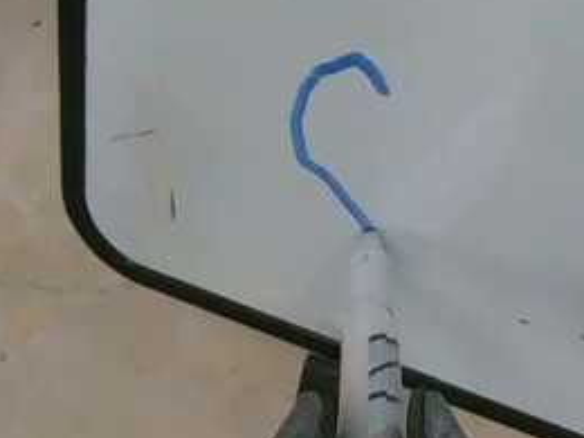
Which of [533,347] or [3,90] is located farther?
[3,90]

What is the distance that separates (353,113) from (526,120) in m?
0.033

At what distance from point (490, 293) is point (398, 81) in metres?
0.049

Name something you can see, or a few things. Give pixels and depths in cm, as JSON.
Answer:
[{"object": "marker", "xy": [371, 331], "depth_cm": 15.6}, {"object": "small hooked stroke", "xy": [297, 124], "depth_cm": 19.1}]

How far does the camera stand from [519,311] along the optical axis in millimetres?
195

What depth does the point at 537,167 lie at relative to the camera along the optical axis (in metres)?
0.175

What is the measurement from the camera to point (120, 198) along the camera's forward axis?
0.219 meters

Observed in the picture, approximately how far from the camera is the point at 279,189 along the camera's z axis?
202mm

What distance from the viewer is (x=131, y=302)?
25.6cm

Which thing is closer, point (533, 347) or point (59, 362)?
point (533, 347)

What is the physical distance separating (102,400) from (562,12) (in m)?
0.152

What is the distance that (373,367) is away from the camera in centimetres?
14.4

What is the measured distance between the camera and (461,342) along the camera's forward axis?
206mm

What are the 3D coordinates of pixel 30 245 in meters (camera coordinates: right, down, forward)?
(-0.067, 0.007, 0.263)

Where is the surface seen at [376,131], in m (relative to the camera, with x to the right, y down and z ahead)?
(0.016, -0.016, 0.185)

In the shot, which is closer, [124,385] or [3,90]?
[124,385]

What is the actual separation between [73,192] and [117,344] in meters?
0.048

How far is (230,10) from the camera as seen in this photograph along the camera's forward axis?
0.182m
